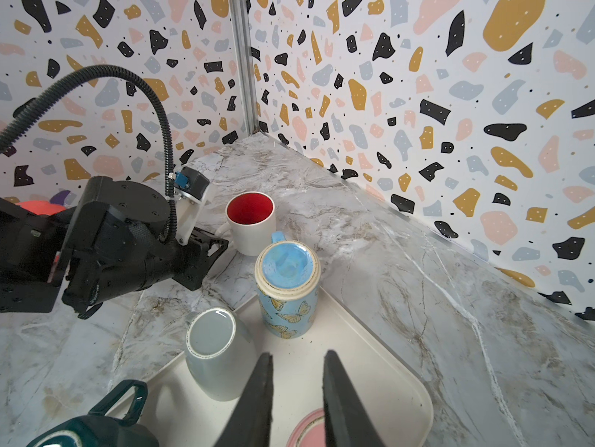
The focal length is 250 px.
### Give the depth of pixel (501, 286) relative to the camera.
43.2 centimetres

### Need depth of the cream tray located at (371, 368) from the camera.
34.2 centimetres

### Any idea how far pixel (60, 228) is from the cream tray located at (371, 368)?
39.1 centimetres

